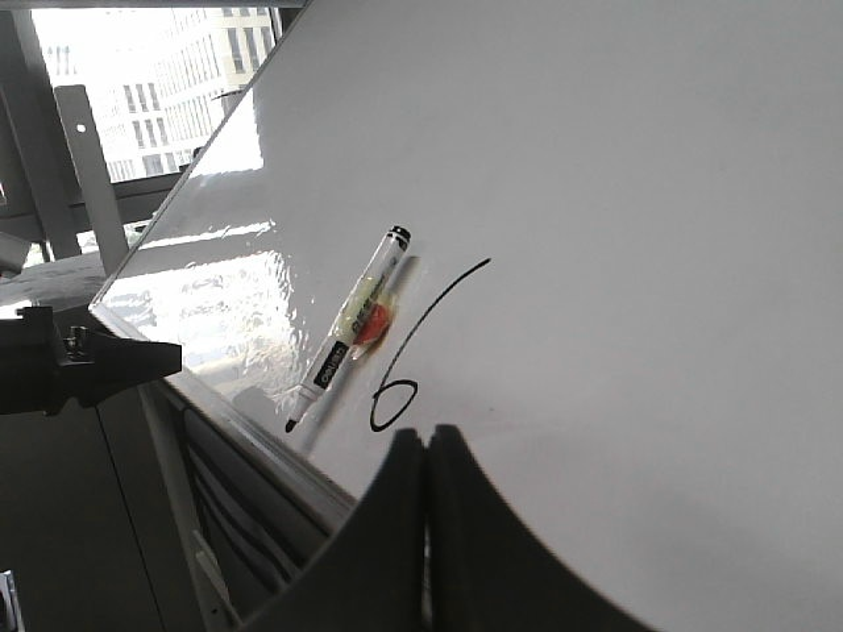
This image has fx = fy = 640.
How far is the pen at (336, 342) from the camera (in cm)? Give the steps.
Physical size ≈ 13.9 cm
Endpoints: (286, 429), (404, 228)
Size in pixels = √((404 − 286)² + (429 − 228)²) = 233 px
Depth = focal length × physical size ÷ size in pixels = 640 × 13.9 ÷ 233 = 38.2 cm
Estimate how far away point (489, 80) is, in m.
0.47
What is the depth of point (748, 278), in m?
0.24
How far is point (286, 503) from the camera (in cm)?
36.2
